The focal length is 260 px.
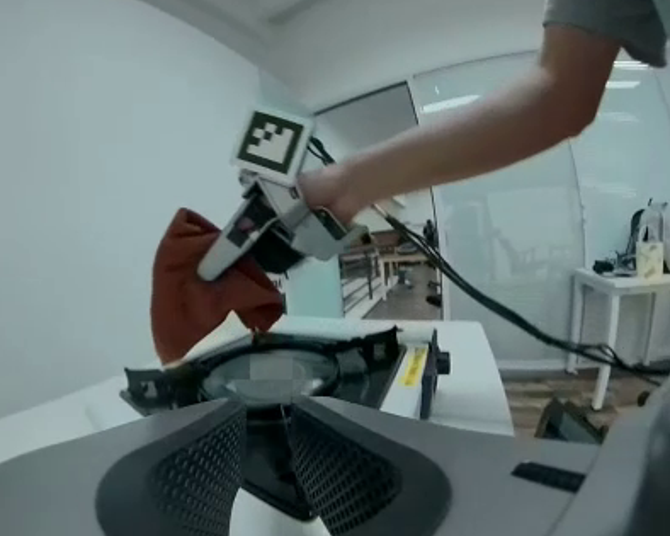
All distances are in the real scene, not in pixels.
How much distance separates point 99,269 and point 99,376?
0.382m

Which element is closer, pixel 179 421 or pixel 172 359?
pixel 179 421

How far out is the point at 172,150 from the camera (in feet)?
3.066

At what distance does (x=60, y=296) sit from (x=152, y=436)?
0.905m

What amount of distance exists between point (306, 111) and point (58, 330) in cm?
252.2

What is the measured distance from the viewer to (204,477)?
64 millimetres

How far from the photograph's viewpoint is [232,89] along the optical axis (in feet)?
4.307

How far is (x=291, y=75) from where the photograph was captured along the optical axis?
2.093m

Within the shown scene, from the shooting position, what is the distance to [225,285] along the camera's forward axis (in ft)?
0.837

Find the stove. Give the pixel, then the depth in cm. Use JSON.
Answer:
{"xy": [278, 373], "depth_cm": 23.6}

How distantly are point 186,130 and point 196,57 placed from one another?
531 millimetres

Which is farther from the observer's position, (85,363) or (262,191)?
(85,363)

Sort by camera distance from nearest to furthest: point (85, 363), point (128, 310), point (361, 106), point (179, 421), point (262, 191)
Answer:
point (179, 421) < point (262, 191) < point (85, 363) < point (128, 310) < point (361, 106)

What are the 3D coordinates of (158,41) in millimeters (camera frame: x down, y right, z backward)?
(-1157, -791, -825)

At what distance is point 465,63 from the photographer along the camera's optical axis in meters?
1.711

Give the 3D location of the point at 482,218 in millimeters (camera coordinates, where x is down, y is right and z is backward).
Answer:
(-358, 1101, -1864)

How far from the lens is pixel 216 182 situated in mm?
1186

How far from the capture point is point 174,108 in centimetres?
93.4
